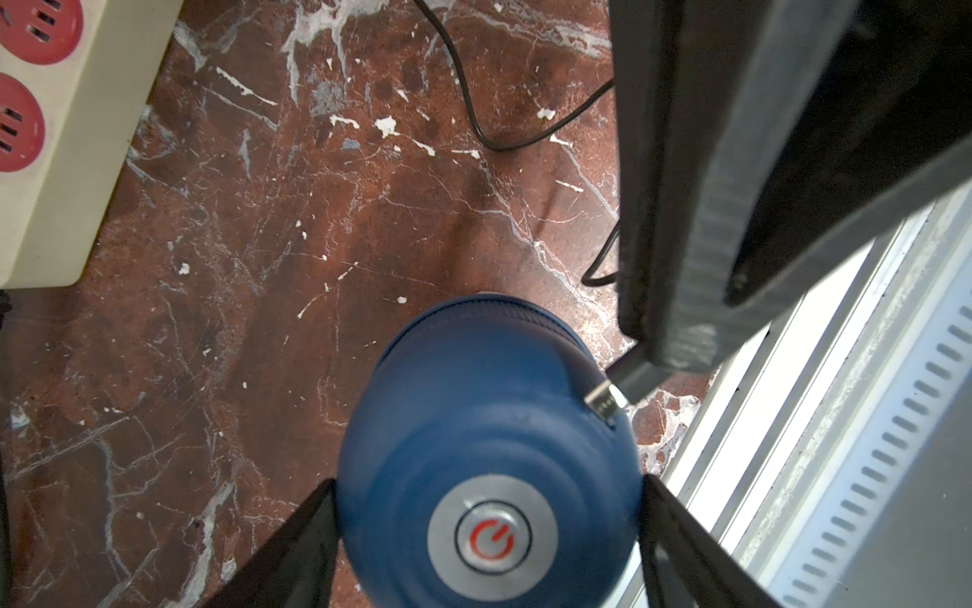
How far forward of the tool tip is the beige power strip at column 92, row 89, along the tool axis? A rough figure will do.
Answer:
The beige power strip at column 92, row 89: 4 in.
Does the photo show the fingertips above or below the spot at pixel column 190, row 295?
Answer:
The fingertips appear below the spot at pixel column 190, row 295 in the photo.
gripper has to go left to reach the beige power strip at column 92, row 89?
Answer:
Yep
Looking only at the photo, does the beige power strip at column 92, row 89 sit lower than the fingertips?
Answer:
Nope.
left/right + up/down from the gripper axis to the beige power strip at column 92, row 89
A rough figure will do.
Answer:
Shift 7 in left and 4 in up.
